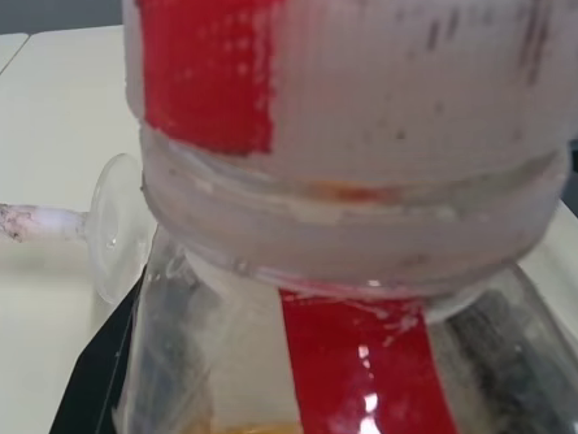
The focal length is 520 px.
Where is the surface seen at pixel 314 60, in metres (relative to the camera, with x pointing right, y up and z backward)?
(0.006, 0.037, -0.120)

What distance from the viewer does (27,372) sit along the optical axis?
0.693 ft

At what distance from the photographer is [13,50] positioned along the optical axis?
524 millimetres

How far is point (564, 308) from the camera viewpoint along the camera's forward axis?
0.774 feet

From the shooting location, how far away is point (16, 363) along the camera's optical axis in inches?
8.46

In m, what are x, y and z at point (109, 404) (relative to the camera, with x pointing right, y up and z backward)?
(-0.023, -0.024, -0.065)

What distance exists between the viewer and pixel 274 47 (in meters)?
0.117

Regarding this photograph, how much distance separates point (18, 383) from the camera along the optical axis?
0.207 m

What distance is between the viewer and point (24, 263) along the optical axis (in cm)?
26.0

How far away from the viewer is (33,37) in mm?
559

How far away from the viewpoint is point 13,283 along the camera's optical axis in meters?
0.250
